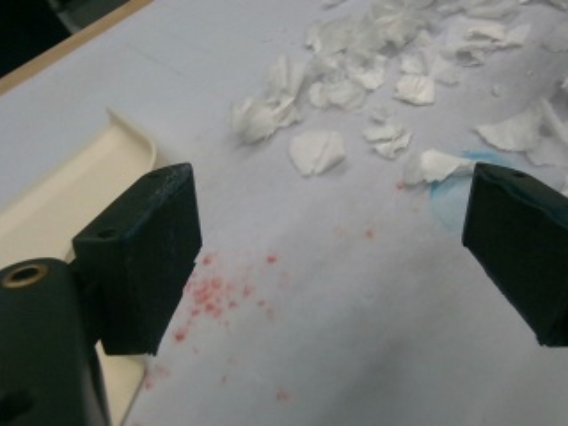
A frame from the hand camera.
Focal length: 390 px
Point (23,256) vs point (423,339): is the first one farther from the camera? Return a boolean.
True

what depth is point (183,355) at
Measure in centimetres.
16.1

how far away is point (210,25) from the camera in this shot
Measure in centimetres.
33.7

Give me the depth of point (59,206). Measure in centimetres.
24.1

How far from point (59,206) is point (183,355) (centimetres)?
13.8

Using depth, how far is point (210,25) from point (359,410) (centimetres)?
32.1

If you measured from the camera, would point (490,39) or point (359,410) be closer?
point (359,410)

What distance is there between point (23,256) and point (490,39) (centimetres)?
29.7

